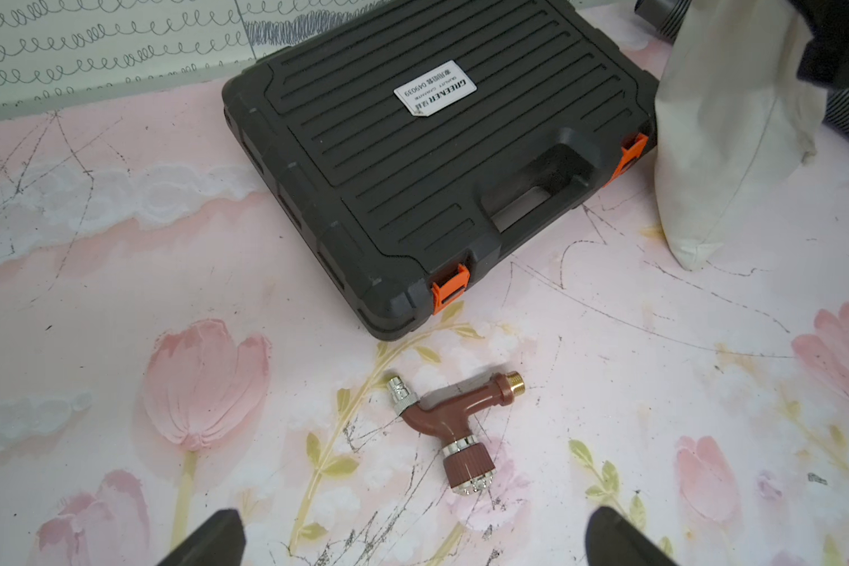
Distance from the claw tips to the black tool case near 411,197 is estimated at 0.261 m.
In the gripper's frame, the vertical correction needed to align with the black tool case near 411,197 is 0.029 m up.
